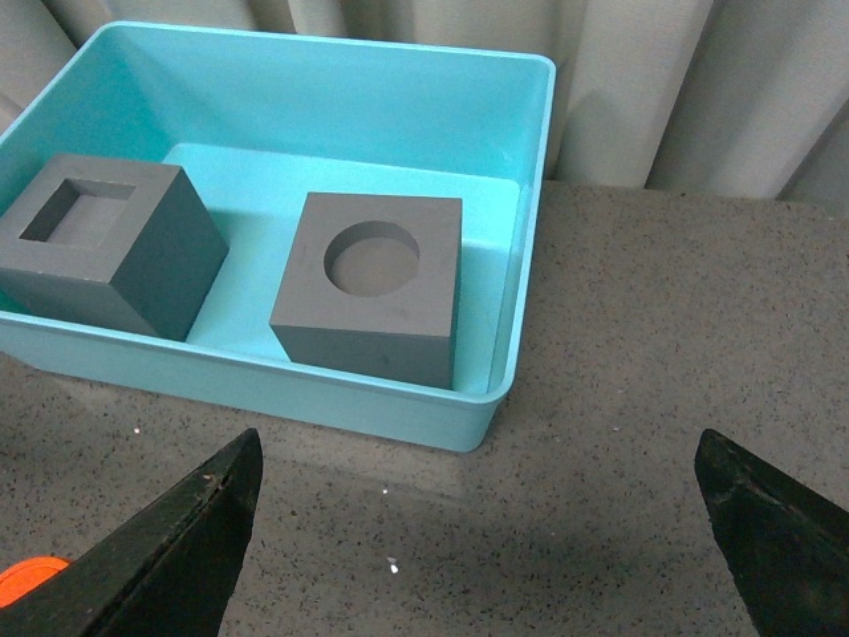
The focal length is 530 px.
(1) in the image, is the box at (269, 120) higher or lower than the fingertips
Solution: higher
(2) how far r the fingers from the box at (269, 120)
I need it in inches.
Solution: 15.1
